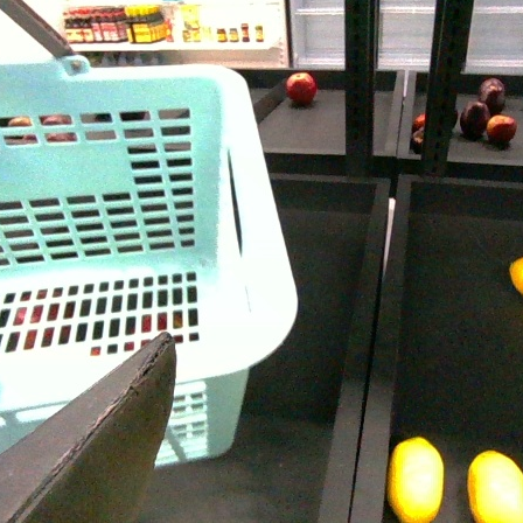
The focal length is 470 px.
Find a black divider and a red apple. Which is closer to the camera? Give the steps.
Black divider: pixel (369, 311), depth ≈ 60.6 cm
Red apple: pixel (301, 86), depth ≈ 144.3 cm
Comparison: 60.6 < 144.3
Closer to the camera: black divider
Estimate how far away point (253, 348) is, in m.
0.192
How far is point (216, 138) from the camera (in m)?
0.402
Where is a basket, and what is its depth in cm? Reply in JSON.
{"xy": [93, 253], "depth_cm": 46.1}
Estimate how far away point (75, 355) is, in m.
0.395
